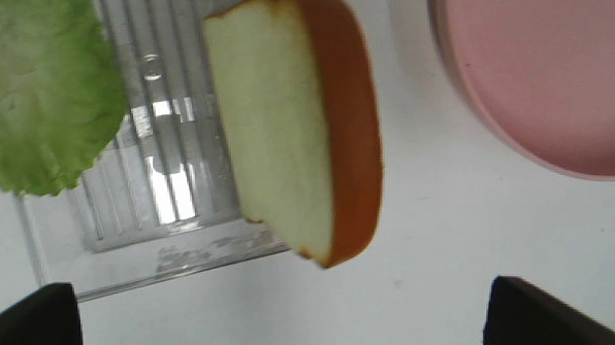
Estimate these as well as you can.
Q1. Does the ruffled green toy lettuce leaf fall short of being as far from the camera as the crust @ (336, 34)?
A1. No

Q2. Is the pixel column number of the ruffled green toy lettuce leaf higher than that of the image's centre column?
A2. No

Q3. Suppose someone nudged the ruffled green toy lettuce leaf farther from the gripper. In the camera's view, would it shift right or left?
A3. Left

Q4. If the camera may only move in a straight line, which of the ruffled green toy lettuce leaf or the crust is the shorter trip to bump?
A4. The crust

